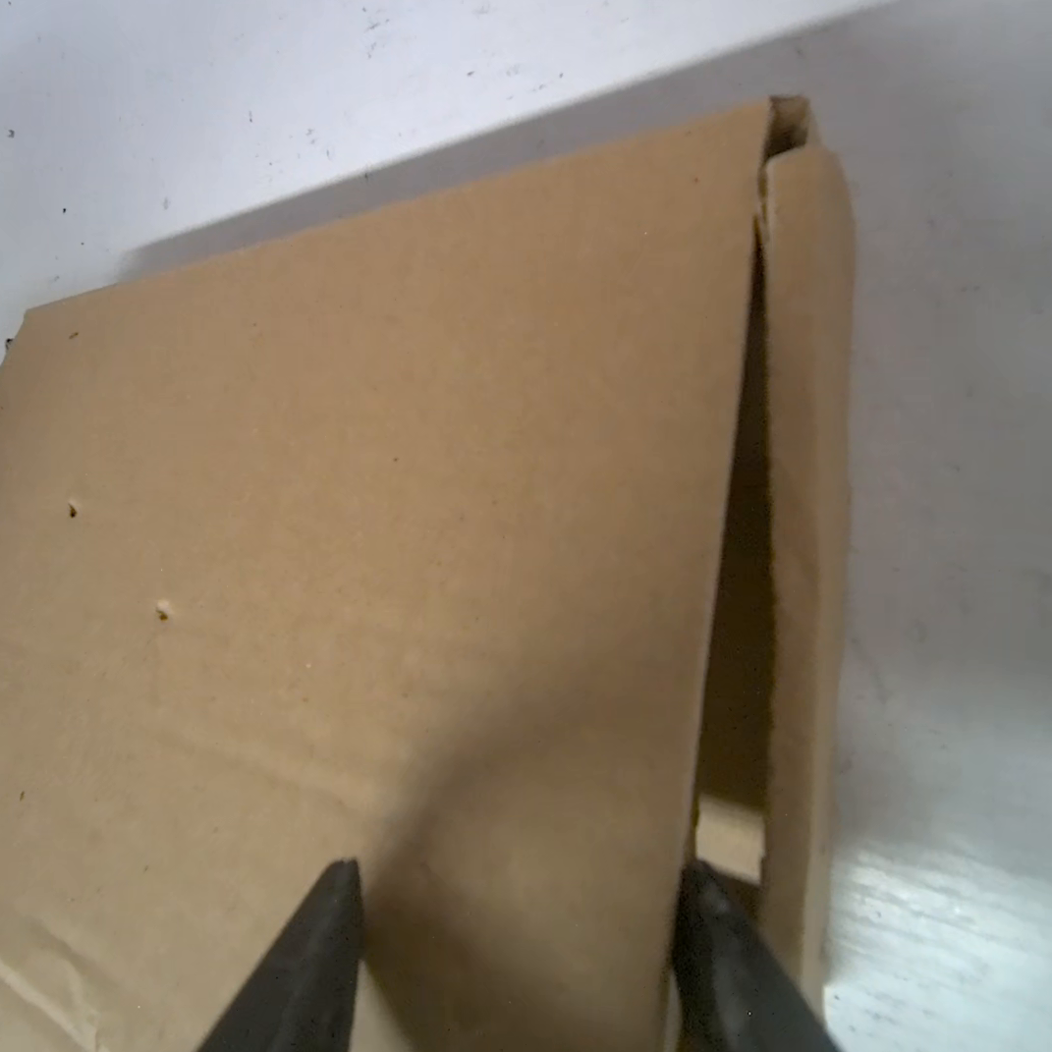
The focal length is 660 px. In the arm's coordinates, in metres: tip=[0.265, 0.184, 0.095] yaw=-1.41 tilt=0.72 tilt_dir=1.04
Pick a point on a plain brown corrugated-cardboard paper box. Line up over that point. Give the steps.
Plain brown corrugated-cardboard paper box: at (316, 589)
Spot straight below the gripper: (512, 895)
Error right in the image ≈ -0.044 m
Error up in the image ≈ 0.036 m
Image right, in the arm's axes = (cos(yaw), sin(yaw)) = (cos(-1.41), sin(-1.41)) = (0.160, -0.987)
Image up, in the arm's axes = (-sin(yaw), cos(yaw)) = (0.987, 0.160)
Move = error right × image right + error up × image up = -0.044 × (0.160, -0.987) + 0.036 × (0.987, 0.160) = (0.028, 0.049) m
Target = tip + move = (0.265, 0.184) + (0.028, 0.049) = (0.293, 0.233) m
Length of the move = √(0.028² + 0.049²) = 0.056 m
Lined up before the move (within 0.02 m)? 0.056 ≥ 0.02, so no
